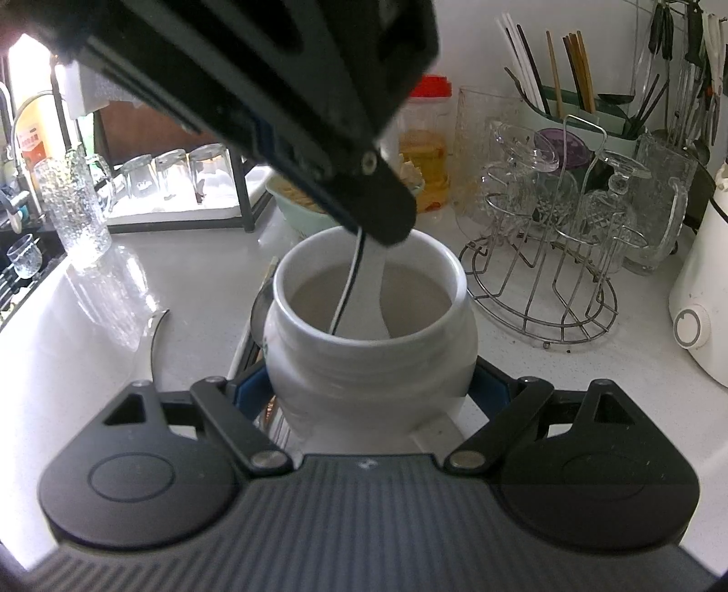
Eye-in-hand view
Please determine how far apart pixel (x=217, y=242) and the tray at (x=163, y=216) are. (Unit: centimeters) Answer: Roughly 11 cm.
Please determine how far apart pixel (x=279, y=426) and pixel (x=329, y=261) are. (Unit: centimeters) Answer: Roughly 13 cm.
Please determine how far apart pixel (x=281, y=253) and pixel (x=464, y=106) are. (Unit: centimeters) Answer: Roughly 28 cm.
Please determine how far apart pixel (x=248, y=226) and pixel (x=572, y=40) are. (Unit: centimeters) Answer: Roughly 46 cm.
